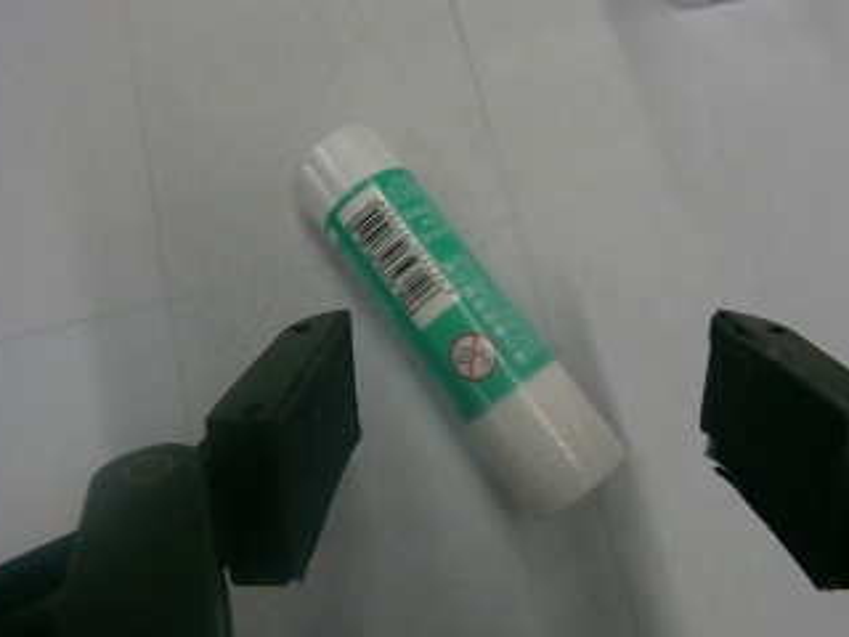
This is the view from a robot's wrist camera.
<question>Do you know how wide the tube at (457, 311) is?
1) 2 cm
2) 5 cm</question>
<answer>1) 2 cm</answer>
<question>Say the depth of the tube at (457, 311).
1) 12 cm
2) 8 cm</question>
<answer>1) 12 cm</answer>
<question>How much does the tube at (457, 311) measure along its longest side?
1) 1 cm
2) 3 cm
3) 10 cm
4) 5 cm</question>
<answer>3) 10 cm</answer>
